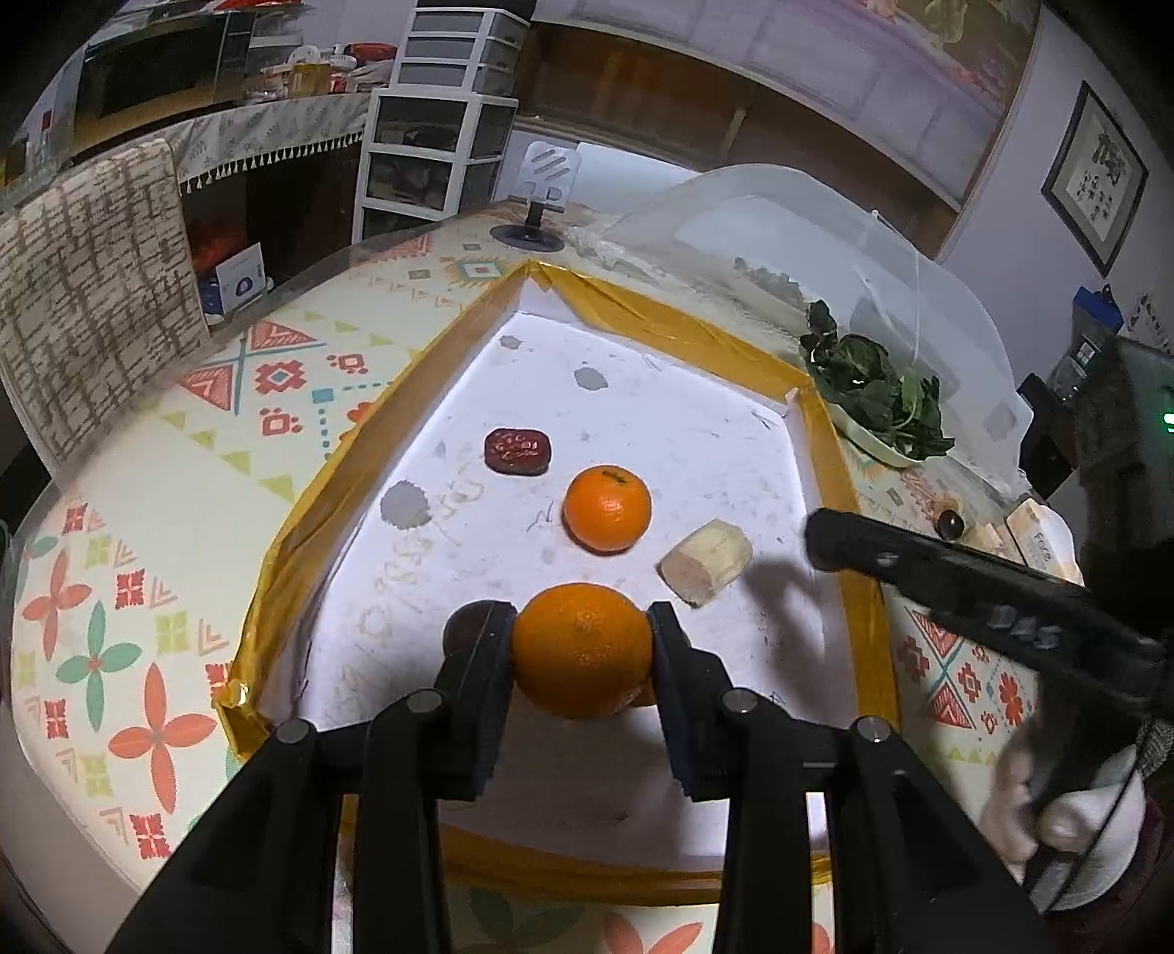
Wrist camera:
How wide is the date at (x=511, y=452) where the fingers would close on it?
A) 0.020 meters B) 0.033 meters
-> A
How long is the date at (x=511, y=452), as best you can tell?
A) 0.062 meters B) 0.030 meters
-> B
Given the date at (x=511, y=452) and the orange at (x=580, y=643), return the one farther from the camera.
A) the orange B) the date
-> B
